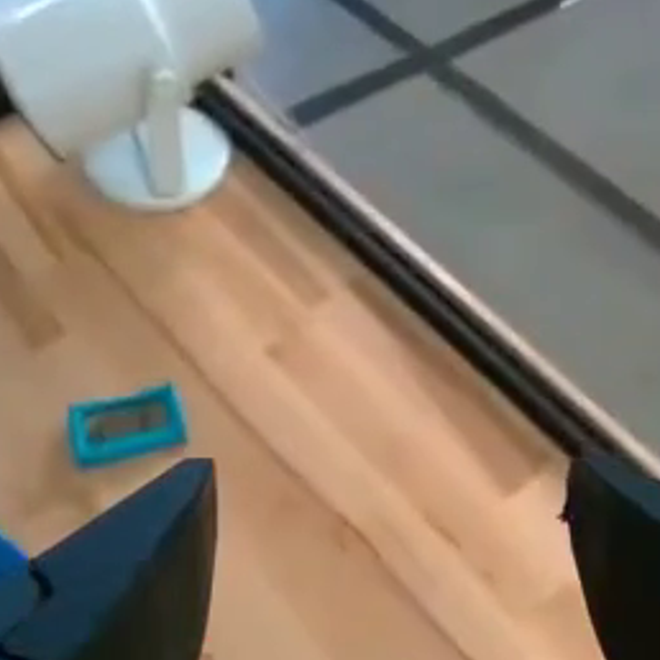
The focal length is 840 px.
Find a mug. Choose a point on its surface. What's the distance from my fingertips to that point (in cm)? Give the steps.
Where the fingertips would meet: pixel (414, 508), depth ~ 10.9 cm
Mug: pixel (126, 21), depth ~ 47.6 cm
Ahead = object depth - fingertip depth = 47.6 - 10.9 = 36.7 cm
Right of the fingertips ~ -12.9 cm
Down from the fingertips ~ -21.6 cm
Distance = sqrt(ahead**2 + right**2 + down**2) = sqrt(36.7**2 + (-12.9)**2 + (-21.6)**2) = 44.5 cm
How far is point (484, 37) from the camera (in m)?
2.291
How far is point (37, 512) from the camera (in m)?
0.449
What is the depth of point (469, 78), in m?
2.180
